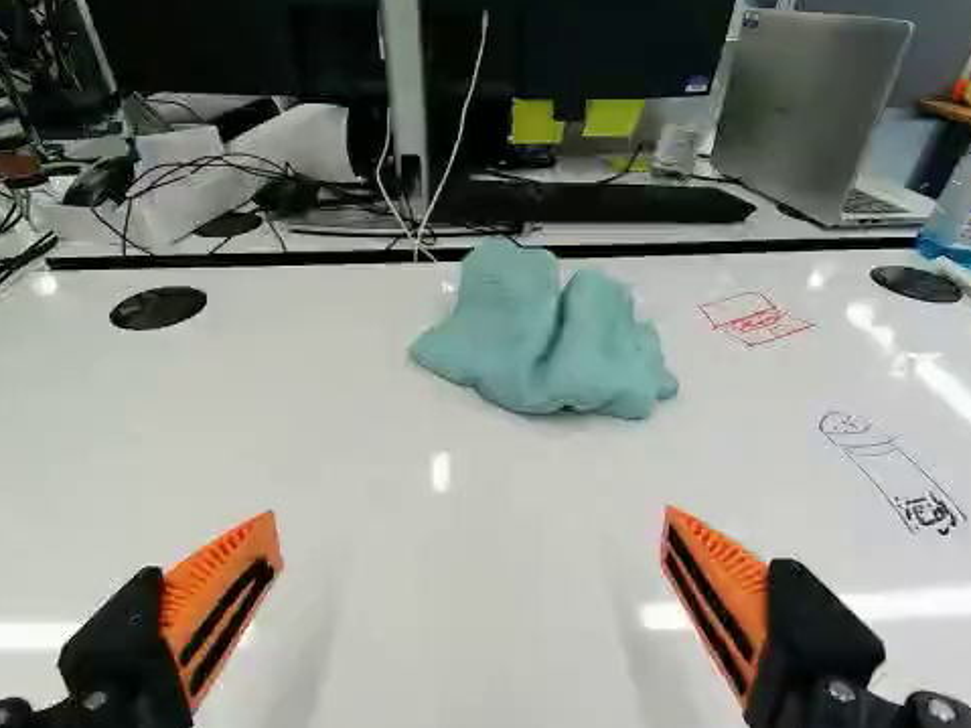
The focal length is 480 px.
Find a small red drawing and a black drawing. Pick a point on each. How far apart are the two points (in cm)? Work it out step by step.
Small red drawing: at (755, 319), depth ~ 48.3 cm
Black drawing: at (894, 471), depth ~ 32.9 cm
Offset across the image ~ 13.6 cm
Depth offset = 48.3 - 32.9 = 15.4 cm
Straight-line distance = sqrt(offset across the image**2 + depth offset**2) = sqrt(13.6**2 + 15.4**2) = 20.5 cm
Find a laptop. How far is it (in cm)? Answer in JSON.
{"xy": [813, 116], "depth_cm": 63.2}
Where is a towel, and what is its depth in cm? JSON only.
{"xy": [548, 335], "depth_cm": 40.4}
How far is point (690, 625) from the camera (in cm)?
24.6
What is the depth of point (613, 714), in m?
0.215
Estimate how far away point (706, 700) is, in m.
0.220
